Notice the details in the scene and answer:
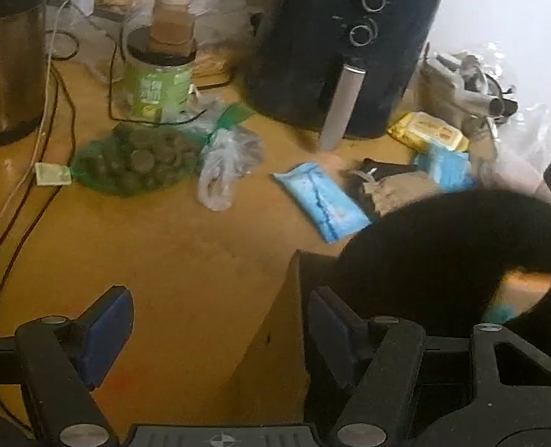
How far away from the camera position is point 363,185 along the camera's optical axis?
24.15 inches

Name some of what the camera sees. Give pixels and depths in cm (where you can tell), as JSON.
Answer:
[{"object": "air fryer", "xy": [339, 47], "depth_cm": 59.6}, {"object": "blue packet", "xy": [320, 205], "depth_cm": 58.2}, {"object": "round wooden worktop", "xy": [131, 261], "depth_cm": 46.1}, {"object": "black cloth", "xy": [466, 249]}, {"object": "green net bag", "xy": [131, 161]}]

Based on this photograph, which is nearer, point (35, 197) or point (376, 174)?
point (35, 197)

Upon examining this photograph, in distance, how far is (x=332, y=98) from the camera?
603mm

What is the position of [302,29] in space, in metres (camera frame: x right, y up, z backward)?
(0.040, 0.258, -0.594)

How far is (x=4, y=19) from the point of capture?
412 millimetres

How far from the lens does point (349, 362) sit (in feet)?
0.322

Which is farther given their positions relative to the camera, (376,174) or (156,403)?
(376,174)

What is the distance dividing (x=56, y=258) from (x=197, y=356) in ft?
0.564

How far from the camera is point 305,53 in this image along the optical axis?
61.2cm

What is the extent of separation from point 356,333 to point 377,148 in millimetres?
661

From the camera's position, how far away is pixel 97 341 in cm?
10.5

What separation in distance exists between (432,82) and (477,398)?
2.521ft

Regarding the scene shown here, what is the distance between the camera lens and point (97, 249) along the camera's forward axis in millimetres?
457

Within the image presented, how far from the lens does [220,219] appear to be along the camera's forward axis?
1.758 feet

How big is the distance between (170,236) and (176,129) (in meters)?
0.154

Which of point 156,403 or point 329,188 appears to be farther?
point 329,188

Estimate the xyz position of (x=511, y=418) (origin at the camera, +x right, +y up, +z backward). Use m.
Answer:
(0.037, -0.030, -0.062)
